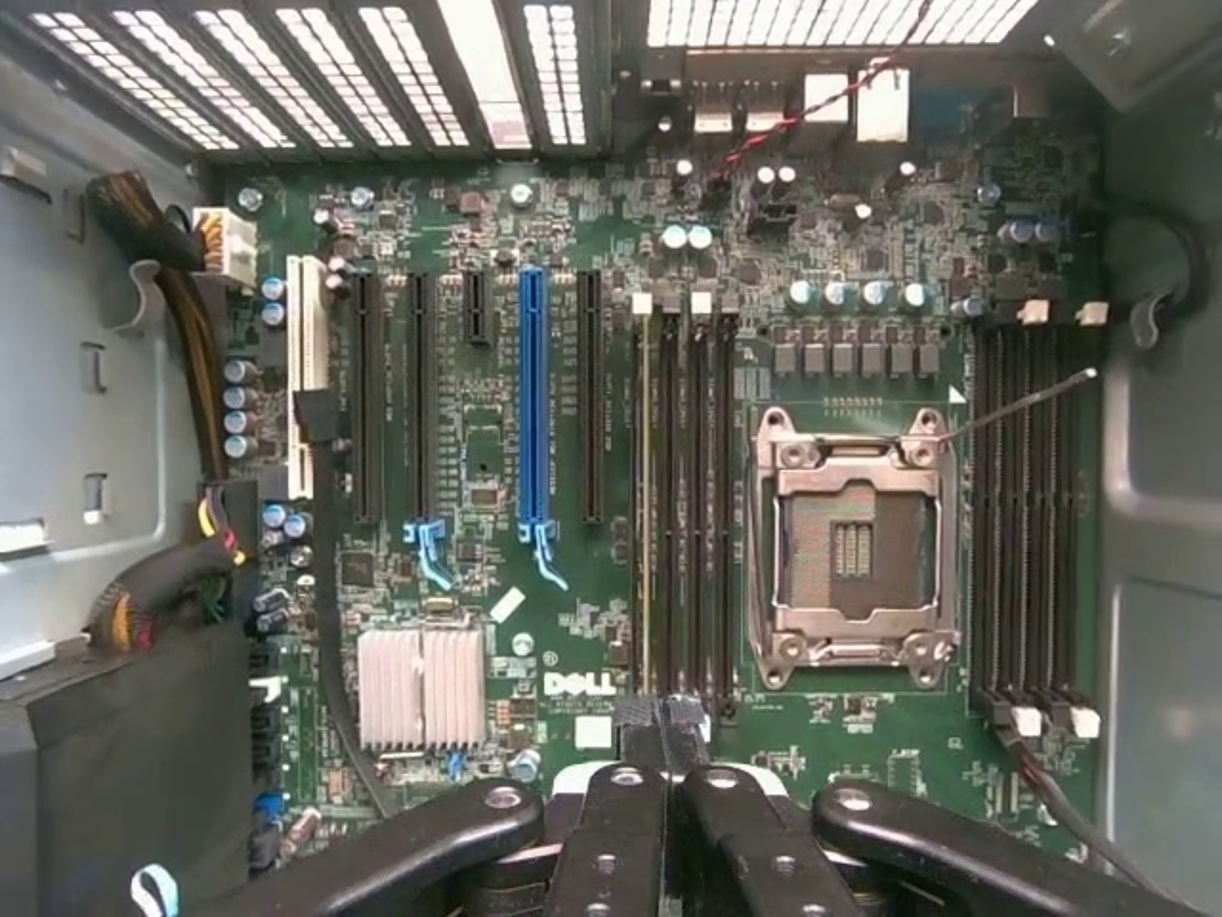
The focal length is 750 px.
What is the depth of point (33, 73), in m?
0.196
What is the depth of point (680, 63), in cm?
24.3
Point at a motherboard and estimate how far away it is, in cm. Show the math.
Position in the image: (503, 344)
Opposite edges: (233, 469), (1094, 482)
Size in pixels = √((1094 − 233)² + (482 − 469)²) = 861 px
Actual size ≈ 31.9 cm
Distance from the camera = focal length × actual size ÷ size in pixels = 750 × 31.9 ÷ 861 = 27.8 cm
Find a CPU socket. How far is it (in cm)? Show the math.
Position in the image: (854, 572)
Opposite edges: (853, 436), (853, 665)
Size in pixels = 665 − 436 = 229 px
Actual size ≈ 8.3 cm
Distance from the camera = focal length × actual size ÷ size in pixels = 750 × 8.3 ÷ 229 = 27.2 cm
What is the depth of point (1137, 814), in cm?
25.9
